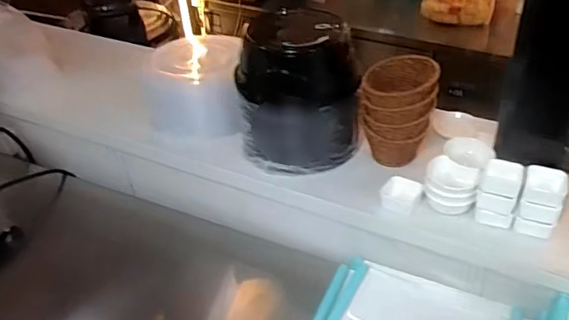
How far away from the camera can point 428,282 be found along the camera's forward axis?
1.07 meters

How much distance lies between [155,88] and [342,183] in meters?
0.44

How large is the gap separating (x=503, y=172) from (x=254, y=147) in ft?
1.52

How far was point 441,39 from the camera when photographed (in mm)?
2600

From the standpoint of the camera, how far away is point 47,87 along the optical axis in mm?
1534

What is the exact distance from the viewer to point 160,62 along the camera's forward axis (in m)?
1.09

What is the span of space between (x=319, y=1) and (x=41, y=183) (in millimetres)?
1882

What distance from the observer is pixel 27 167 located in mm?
1463

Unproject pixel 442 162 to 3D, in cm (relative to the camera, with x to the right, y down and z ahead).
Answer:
(27.0, 0.3, 85.5)

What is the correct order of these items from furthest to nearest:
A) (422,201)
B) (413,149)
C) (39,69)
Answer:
(39,69)
(413,149)
(422,201)

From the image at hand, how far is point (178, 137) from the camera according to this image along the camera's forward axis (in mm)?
1172

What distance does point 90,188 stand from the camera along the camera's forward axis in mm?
1429

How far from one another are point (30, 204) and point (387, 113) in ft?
2.89

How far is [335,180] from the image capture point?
100.3 centimetres

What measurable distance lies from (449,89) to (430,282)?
1624mm

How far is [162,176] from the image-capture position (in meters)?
1.24

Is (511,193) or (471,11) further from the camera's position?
(471,11)

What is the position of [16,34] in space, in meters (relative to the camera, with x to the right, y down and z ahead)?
(-0.749, -0.357, 1.552)

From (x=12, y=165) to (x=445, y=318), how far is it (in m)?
1.16

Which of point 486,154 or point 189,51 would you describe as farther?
point 189,51

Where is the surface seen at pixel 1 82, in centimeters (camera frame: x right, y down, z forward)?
(-78.6, -21.7, 153.8)

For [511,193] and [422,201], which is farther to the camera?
[422,201]

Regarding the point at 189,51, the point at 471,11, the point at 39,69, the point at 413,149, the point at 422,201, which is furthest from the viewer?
the point at 471,11
